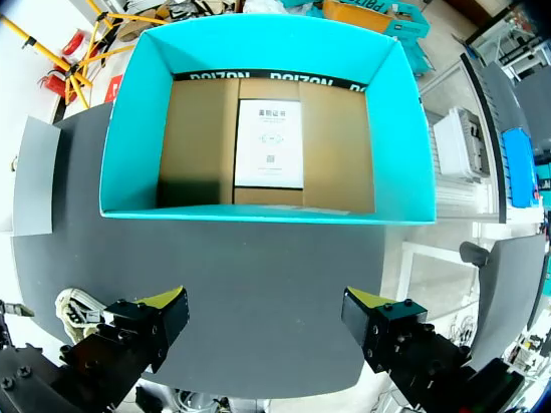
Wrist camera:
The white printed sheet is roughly 0.115 meters across.
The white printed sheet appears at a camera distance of 0.349 meters.
